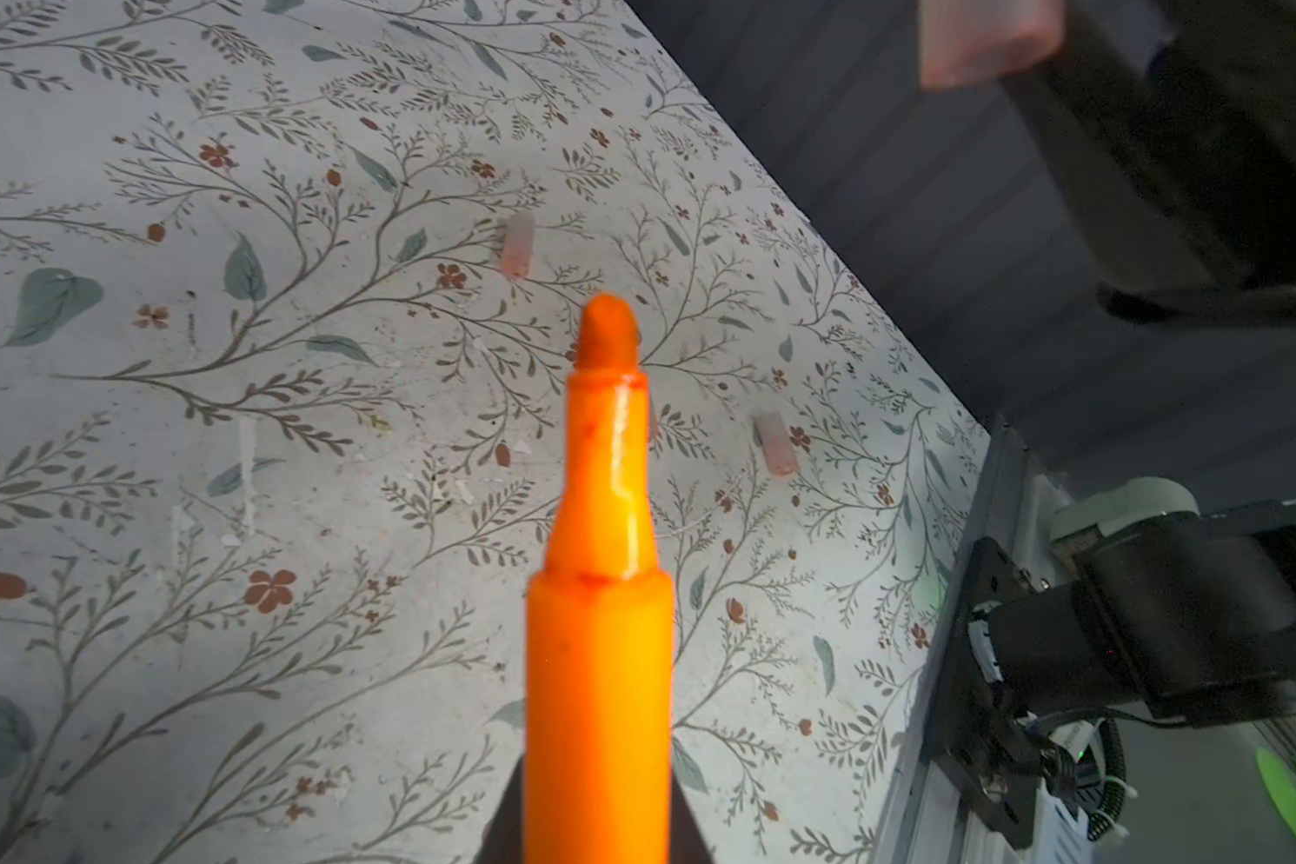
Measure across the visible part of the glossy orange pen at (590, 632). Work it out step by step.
Real span ≈ 1.4 cm
Opposite edges: (527, 632), (675, 634)
Span in pixels = sqrt((675 - 527)^2 + (634 - 632)^2) = 148 px
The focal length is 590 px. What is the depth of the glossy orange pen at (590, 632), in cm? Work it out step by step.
Depth = focal length * real span / span in pixels = 590 * 1.4 / 148 = 5.6 cm
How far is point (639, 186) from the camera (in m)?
0.428
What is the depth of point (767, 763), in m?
0.252
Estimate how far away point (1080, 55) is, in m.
0.080
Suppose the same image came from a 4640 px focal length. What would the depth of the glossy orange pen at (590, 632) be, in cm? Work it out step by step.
Depth = focal length * real span / span in pixels = 4640 * 1.4 / 148 = 43.9 cm
